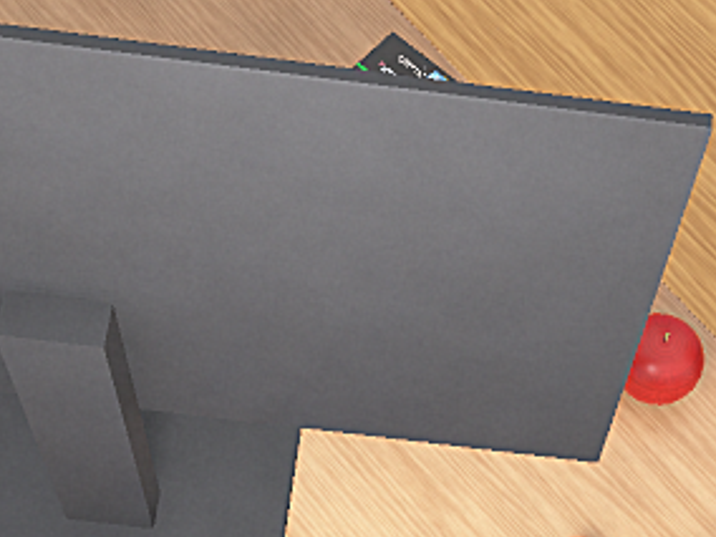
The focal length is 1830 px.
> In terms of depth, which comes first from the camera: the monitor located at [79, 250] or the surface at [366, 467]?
the monitor located at [79, 250]
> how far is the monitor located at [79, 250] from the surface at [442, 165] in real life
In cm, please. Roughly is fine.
about 21 centimetres
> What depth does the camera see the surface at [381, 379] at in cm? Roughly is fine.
about 99 centimetres
